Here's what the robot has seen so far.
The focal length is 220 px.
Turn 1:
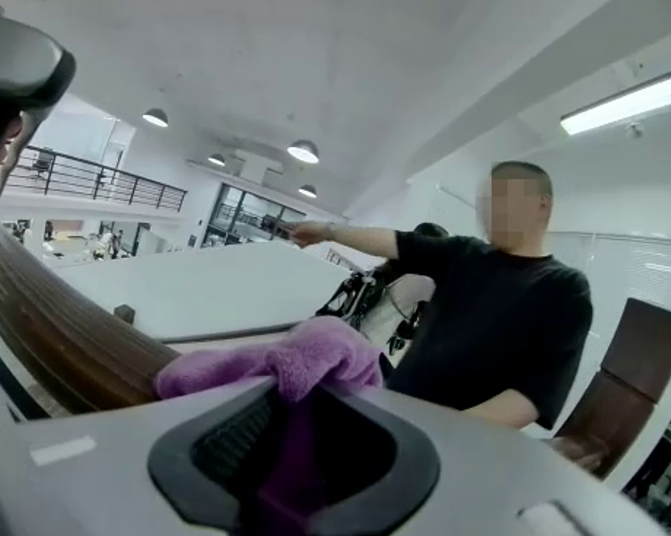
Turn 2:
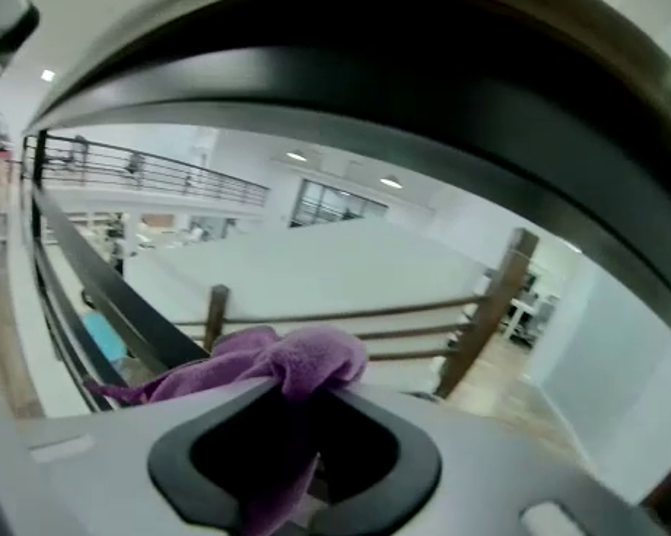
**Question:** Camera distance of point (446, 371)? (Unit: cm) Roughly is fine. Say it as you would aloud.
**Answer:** one hundred thirty-three centimetres

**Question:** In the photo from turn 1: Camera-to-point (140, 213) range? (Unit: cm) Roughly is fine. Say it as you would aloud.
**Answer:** four hundred fifty-three centimetres

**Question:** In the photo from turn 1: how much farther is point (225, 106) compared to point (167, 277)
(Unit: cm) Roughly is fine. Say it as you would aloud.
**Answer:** two hundred fifty-five centimetres

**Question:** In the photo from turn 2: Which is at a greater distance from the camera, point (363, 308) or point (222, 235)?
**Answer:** point (222, 235)

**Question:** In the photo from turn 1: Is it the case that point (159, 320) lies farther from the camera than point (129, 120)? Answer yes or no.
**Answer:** no

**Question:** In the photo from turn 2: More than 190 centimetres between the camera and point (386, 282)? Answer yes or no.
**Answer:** no

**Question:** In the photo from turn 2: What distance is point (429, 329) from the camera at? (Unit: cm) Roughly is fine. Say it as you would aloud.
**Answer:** one hundred forty centimetres

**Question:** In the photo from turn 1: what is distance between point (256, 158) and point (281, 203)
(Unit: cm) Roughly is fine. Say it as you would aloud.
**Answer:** one hundred ninety-three centimetres

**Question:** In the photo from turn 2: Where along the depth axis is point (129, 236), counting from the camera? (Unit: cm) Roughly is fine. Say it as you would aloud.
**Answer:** three hundred forty-five centimetres

